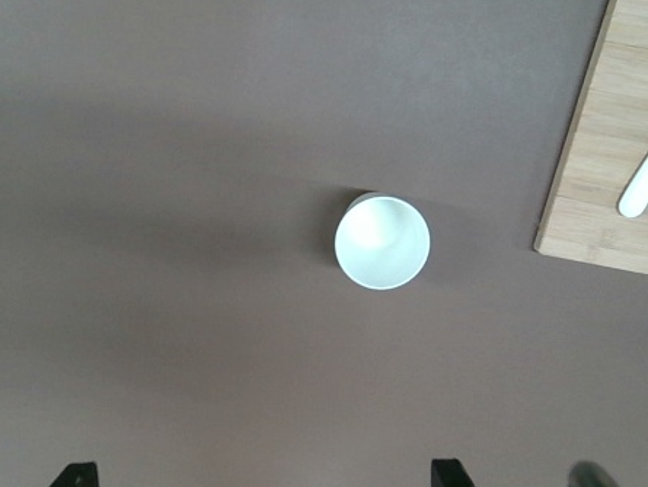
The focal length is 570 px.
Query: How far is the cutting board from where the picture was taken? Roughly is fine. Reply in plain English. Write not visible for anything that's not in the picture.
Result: The distance from the camera to the cutting board is 20 in.
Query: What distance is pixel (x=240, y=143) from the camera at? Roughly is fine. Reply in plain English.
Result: From where the picture was taken, pixel (x=240, y=143) is about 20 in away.
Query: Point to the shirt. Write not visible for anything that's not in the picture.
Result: not visible
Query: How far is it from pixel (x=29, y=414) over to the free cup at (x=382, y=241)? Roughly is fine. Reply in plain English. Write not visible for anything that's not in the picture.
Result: The Euclidean distance from pixel (x=29, y=414) to the free cup at (x=382, y=241) measures 17 in.
